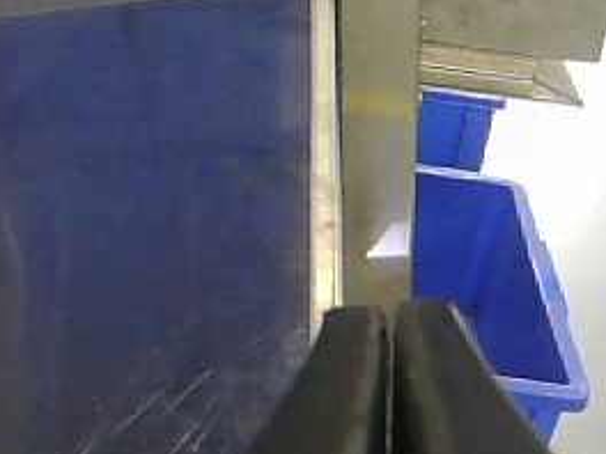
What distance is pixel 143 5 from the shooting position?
61.4cm

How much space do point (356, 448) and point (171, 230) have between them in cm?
34.1

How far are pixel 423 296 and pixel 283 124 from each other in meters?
0.821

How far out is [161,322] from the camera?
0.379m

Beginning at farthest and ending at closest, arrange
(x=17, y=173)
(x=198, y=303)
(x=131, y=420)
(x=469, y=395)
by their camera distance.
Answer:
(x=17, y=173) → (x=198, y=303) → (x=131, y=420) → (x=469, y=395)

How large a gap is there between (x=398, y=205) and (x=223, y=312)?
0.347 m

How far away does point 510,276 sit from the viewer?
3.859 ft

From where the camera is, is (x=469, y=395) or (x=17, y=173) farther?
(x=17, y=173)

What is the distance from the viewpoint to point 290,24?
0.590 meters

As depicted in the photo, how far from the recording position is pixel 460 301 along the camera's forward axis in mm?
1294

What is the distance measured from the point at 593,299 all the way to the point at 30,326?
4.678ft

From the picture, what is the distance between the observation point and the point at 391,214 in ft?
2.358

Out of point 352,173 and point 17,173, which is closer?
point 17,173

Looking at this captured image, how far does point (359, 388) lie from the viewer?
98mm

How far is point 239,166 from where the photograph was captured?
46.7cm

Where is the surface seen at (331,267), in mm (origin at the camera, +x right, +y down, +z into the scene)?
(10, 14, 404)

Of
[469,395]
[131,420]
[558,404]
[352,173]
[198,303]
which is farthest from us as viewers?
[558,404]

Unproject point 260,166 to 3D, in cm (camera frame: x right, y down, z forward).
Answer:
(-1.7, -2.5, 46.7)

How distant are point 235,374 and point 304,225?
8.8 cm

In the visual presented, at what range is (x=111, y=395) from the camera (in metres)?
0.348

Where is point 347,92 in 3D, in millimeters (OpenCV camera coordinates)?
(27, -80, 675)

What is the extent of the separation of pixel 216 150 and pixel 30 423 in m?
0.171
